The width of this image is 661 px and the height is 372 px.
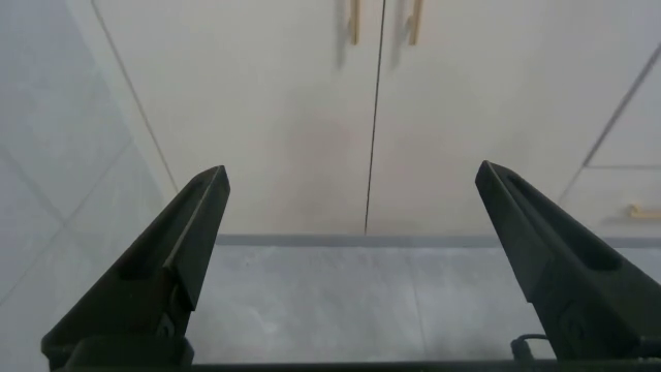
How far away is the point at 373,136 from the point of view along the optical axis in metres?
0.586

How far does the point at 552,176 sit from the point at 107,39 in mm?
795

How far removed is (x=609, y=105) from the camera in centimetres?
53.6

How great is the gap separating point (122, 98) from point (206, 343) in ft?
1.665

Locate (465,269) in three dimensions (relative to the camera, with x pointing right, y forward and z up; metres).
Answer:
(0.346, 0.829, -0.201)

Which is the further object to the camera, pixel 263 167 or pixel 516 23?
pixel 263 167

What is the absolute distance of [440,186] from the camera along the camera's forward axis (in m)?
0.664

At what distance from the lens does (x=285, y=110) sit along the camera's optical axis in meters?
0.552

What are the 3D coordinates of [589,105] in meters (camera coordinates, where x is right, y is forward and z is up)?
(0.430, 0.537, 0.136)

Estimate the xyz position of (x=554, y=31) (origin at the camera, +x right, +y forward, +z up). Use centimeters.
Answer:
(31.8, 45.8, 22.0)

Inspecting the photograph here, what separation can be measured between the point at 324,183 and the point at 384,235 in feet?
0.703

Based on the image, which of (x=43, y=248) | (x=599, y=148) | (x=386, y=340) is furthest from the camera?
(x=386, y=340)

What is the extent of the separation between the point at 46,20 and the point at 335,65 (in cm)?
38.0

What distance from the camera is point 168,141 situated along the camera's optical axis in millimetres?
599

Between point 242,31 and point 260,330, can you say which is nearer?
point 242,31

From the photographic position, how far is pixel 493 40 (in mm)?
468

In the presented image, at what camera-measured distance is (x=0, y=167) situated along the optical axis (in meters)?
0.377

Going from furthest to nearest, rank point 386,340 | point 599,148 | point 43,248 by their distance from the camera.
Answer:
point 386,340
point 599,148
point 43,248

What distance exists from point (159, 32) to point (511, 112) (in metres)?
0.557

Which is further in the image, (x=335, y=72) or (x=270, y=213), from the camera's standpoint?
(x=270, y=213)

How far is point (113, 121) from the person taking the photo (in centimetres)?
54.6

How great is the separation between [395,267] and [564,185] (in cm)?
40.7

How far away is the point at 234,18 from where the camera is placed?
17.84 inches
